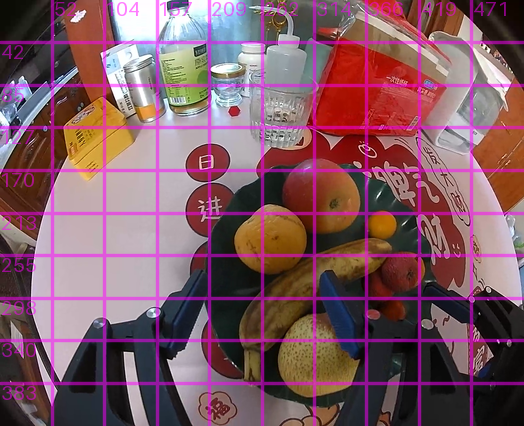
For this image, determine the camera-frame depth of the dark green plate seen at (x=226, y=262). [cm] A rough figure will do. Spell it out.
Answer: sixteen centimetres
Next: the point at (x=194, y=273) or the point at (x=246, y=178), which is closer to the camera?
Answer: the point at (x=194, y=273)
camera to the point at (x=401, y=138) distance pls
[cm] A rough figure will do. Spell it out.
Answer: thirty centimetres
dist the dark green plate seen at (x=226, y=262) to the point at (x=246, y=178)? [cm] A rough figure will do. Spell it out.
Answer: eleven centimetres
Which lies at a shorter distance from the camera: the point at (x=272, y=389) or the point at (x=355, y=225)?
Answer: the point at (x=272, y=389)
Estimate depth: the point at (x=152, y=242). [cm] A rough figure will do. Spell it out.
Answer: eighteen centimetres
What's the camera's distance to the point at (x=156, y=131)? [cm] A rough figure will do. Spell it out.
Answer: twenty-six centimetres
